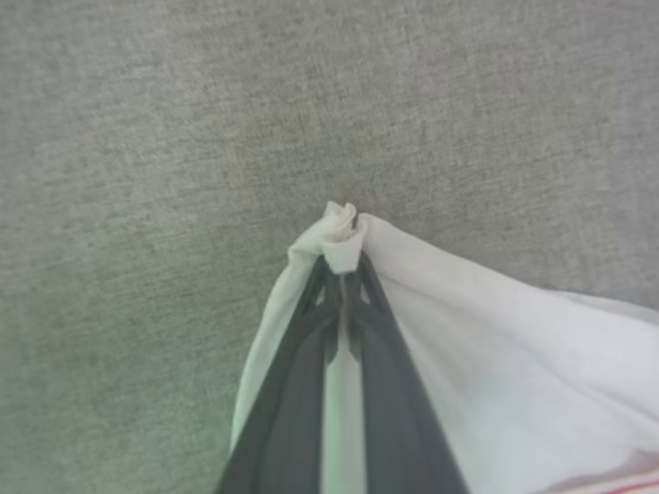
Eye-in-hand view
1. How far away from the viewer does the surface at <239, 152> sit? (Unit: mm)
95 millimeters
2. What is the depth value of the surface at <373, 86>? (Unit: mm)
93 millimeters
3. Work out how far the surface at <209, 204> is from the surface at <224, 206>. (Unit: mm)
4 millimeters
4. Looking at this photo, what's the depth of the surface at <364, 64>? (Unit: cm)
9.2 centimeters
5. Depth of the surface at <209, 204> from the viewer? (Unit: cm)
9.5 centimeters
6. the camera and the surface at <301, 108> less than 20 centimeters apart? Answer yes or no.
yes
